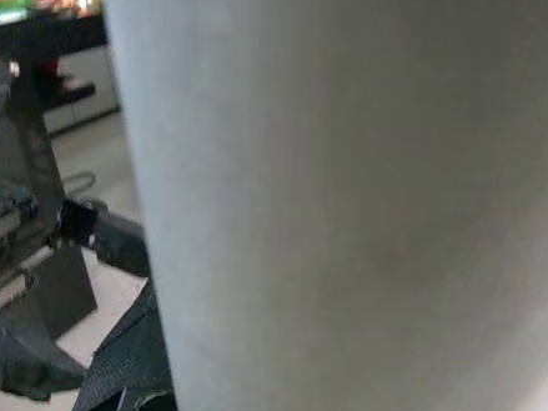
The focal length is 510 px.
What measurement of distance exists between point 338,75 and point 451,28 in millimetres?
11

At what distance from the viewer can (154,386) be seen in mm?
65

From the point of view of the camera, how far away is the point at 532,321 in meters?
0.05

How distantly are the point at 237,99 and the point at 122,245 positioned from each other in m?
0.22

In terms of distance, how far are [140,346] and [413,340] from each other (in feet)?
0.13

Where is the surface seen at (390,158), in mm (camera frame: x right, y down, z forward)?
(11, -4, 48)

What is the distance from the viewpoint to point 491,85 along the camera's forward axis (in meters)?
0.05

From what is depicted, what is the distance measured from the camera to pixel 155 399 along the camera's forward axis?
64 mm

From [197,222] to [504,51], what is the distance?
3.5 centimetres

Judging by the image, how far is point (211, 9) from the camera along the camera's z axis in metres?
0.05

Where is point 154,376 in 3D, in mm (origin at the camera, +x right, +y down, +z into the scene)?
(-16, 22, 66)

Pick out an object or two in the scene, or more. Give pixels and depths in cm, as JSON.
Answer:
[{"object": "leg", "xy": [372, 189], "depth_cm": 4.9}]

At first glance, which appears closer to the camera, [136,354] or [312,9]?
[312,9]

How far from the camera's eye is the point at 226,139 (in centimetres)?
5.0

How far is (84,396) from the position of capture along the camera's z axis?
0.220ft

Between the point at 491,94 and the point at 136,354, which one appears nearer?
the point at 491,94

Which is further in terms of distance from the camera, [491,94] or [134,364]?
[134,364]

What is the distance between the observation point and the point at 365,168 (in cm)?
4.8
